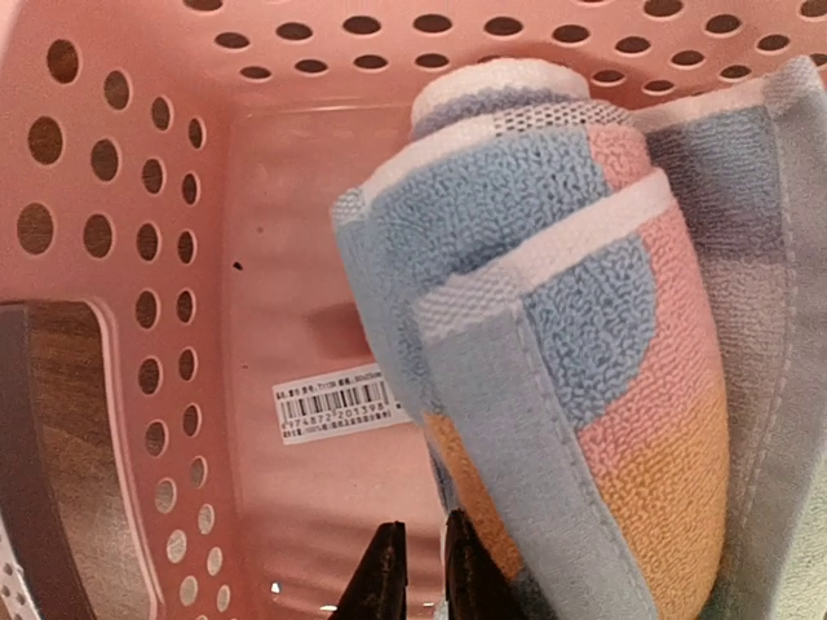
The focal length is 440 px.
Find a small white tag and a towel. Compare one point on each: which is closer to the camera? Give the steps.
Small white tag: pixel (352, 401), depth ≈ 11.9 cm
Towel: pixel (592, 358), depth ≈ 5.1 cm
Depths: 5.1 < 11.9
Closer: towel
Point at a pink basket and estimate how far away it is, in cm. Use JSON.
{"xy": [204, 128], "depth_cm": 10.1}
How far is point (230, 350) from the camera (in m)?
0.119
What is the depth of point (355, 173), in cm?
11.6
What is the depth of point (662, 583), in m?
0.050
